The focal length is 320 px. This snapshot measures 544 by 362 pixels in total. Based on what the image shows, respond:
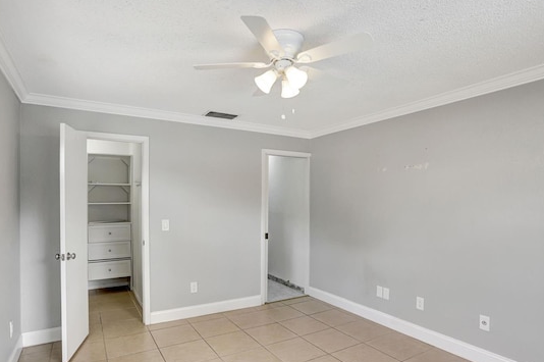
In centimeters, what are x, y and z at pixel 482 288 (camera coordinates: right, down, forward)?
(180, 92, 276)

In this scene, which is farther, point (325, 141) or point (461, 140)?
point (325, 141)

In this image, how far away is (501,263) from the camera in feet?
8.70

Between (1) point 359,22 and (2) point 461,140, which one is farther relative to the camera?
(2) point 461,140

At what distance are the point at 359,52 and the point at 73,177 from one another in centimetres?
264

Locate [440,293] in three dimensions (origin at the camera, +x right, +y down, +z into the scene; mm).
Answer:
(1606, 1072, 3063)

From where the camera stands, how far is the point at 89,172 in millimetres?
4962

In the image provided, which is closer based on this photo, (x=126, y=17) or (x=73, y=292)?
(x=126, y=17)

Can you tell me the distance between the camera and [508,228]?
104 inches

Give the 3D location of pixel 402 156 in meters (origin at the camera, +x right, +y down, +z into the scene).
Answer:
(1.40, -0.26, 3.48)

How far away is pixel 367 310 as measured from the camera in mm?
3770

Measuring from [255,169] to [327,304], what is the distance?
206 centimetres

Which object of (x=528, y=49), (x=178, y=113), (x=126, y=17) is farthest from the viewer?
(x=178, y=113)

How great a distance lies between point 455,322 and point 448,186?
1254mm

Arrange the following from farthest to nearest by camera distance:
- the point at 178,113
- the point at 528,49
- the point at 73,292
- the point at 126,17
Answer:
the point at 178,113 > the point at 73,292 > the point at 528,49 > the point at 126,17

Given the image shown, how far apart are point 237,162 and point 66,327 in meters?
2.49

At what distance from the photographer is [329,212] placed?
4.38 metres

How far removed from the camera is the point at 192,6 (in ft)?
5.44

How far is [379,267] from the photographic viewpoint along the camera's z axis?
366 centimetres

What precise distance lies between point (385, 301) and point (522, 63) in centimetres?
254

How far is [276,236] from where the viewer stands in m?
5.51

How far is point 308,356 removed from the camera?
9.44 ft

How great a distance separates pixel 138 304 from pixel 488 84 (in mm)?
4592
